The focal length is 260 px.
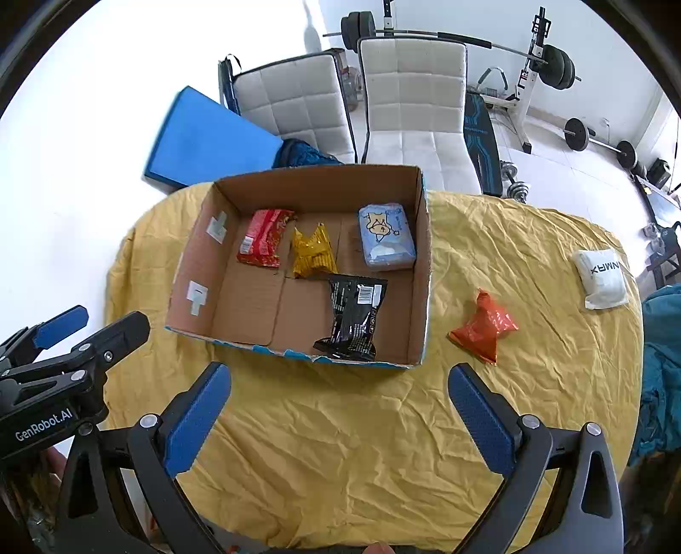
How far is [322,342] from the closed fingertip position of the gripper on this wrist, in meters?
0.213

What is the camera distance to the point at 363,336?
32.4cm

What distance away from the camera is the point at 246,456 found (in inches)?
12.48

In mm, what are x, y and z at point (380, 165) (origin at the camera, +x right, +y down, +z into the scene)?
(54, -160, 310)

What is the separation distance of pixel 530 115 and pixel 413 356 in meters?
2.443

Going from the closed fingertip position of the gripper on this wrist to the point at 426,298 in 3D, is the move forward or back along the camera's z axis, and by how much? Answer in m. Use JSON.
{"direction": "forward", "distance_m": 0.121}

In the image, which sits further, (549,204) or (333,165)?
(549,204)

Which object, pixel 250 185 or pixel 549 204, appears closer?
pixel 250 185

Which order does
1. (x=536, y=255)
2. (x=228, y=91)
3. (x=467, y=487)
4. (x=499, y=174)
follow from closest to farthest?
(x=467, y=487), (x=536, y=255), (x=228, y=91), (x=499, y=174)

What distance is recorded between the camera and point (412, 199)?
36.0cm

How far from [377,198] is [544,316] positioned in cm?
32.2

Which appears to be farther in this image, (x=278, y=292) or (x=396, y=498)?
(x=278, y=292)

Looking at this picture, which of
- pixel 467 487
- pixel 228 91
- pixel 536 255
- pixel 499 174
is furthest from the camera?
pixel 499 174

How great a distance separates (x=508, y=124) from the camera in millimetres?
1387

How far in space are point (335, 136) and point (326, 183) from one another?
0.618 metres

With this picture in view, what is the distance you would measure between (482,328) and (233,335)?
36.6cm

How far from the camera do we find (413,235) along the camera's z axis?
36.2 centimetres

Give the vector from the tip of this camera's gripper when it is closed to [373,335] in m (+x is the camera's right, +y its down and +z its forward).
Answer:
(0.046, 0.026, 0.219)

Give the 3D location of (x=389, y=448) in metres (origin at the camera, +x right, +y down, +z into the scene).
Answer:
(0.067, 0.211, 0.297)

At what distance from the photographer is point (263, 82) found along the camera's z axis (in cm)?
63.6

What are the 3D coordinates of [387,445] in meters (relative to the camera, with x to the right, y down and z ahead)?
(0.064, 0.207, 0.299)

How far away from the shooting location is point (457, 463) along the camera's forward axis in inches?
10.68

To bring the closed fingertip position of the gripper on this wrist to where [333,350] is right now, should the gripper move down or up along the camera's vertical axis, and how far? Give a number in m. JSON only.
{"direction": "down", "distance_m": 0.042}

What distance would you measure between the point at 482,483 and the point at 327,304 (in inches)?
14.09

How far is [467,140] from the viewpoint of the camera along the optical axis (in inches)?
45.73

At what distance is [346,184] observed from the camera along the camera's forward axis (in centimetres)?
35.4

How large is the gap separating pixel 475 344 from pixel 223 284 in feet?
1.332
